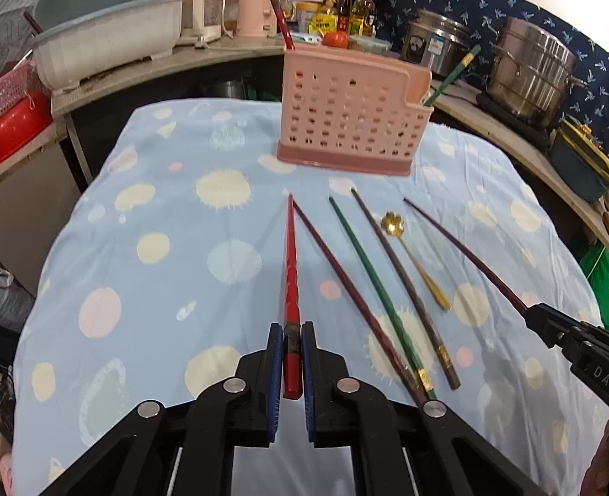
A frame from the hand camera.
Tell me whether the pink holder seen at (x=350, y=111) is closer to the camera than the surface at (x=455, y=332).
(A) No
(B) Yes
(A)
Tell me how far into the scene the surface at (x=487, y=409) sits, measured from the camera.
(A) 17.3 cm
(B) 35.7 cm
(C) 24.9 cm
(A)
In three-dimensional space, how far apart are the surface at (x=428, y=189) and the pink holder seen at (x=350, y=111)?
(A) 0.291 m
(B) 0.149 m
(B)
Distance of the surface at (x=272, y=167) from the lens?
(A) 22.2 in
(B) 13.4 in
(B)
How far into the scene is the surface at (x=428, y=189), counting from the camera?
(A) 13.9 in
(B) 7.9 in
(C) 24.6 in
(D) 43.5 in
(A)
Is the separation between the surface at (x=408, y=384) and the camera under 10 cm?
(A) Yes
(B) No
(B)
